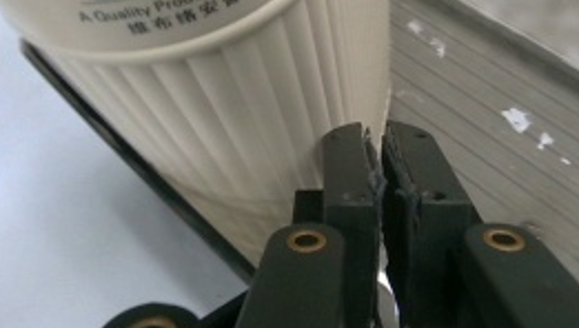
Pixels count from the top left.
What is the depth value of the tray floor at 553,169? 17.0cm
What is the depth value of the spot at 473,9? 20.6cm
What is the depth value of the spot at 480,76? 19.2cm
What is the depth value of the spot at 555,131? 17.6cm
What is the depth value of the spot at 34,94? 22.3cm
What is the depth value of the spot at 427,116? 18.7cm
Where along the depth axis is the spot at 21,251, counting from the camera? 18.9cm
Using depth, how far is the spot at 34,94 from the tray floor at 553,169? 21.9cm
